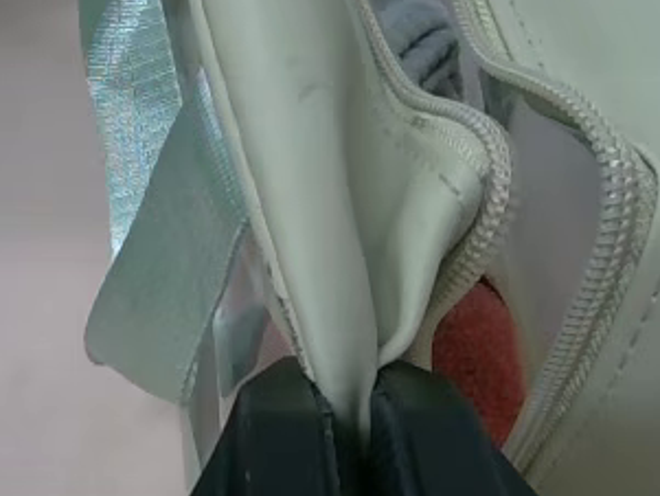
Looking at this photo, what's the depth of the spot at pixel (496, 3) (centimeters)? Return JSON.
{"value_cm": 11.5}

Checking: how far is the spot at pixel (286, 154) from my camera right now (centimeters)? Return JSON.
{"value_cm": 9.5}

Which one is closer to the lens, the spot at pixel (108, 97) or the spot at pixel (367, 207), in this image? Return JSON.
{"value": "spot at pixel (367, 207)"}

